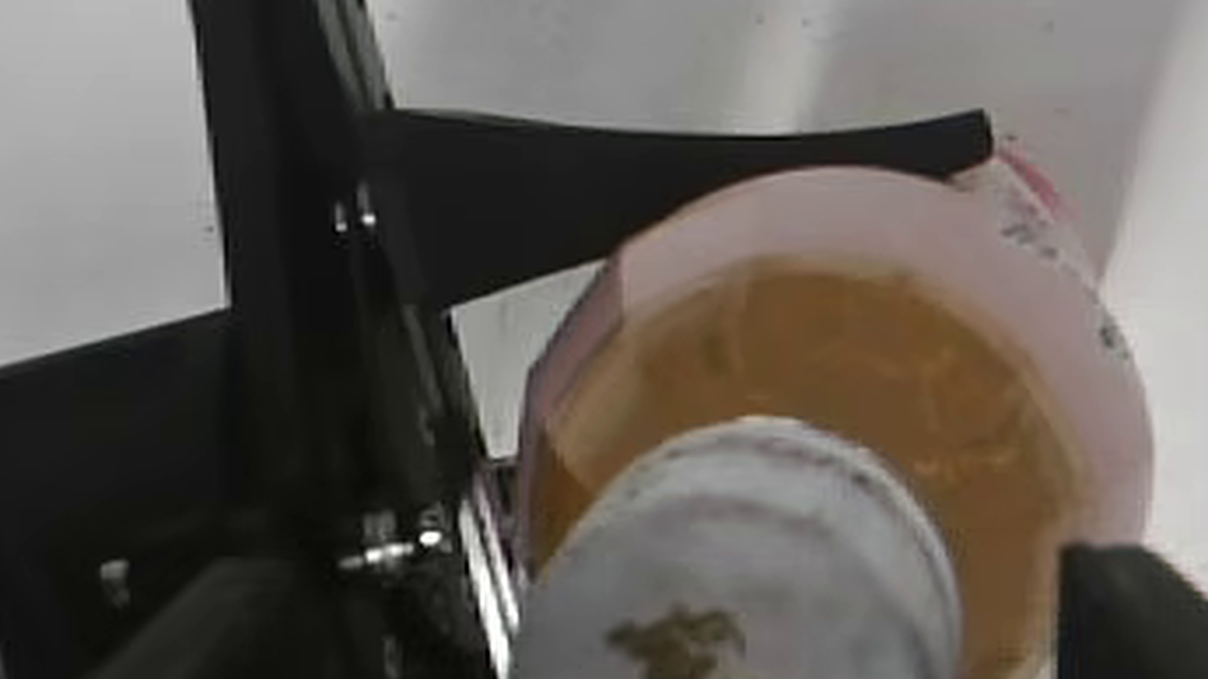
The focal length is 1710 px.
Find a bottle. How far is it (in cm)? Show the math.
Pixel: (817, 372)
Edge pixels: (523, 532), (1139, 532)
Size in pixels = 1139 − 523 = 616 px
Actual size ≈ 5.4 cm
Distance = focal length × actual size ÷ size in pixels = 1710 × 5.4 ÷ 616 = 15.0 cm
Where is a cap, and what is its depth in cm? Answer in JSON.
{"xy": [740, 635], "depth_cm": 10.5}
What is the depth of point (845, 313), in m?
0.144
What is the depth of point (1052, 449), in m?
0.142
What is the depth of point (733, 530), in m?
0.105
